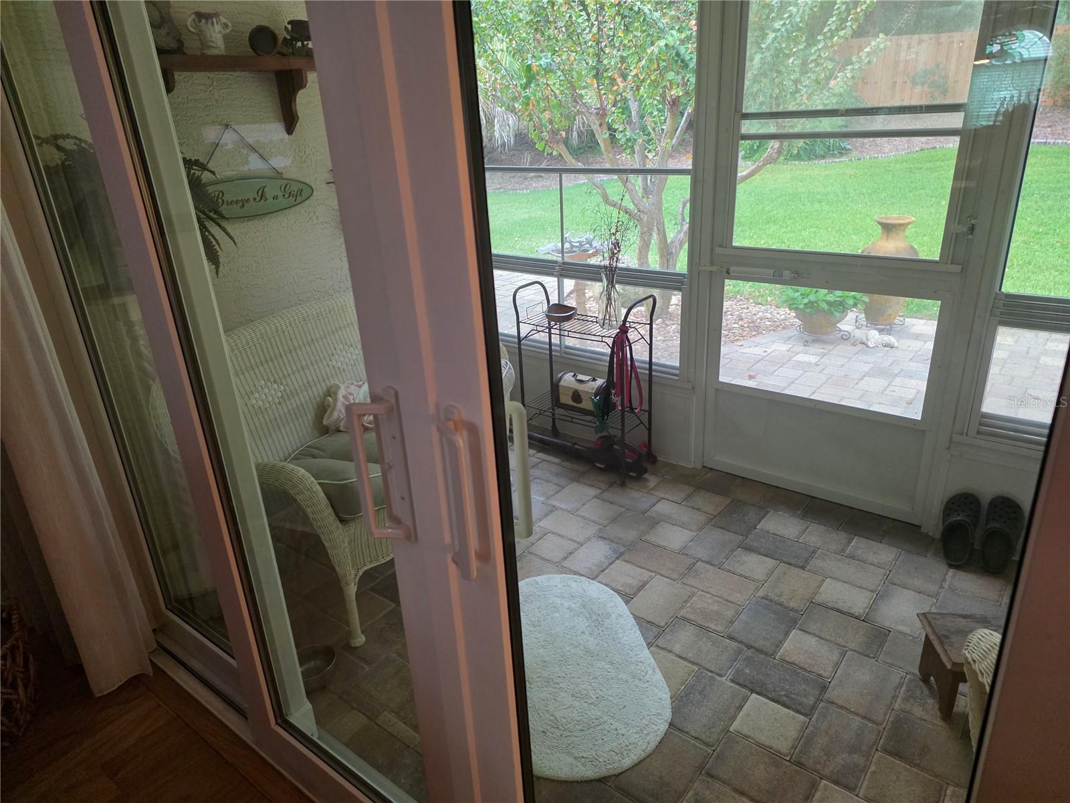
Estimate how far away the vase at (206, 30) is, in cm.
239.8
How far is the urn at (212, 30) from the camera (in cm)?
239.8
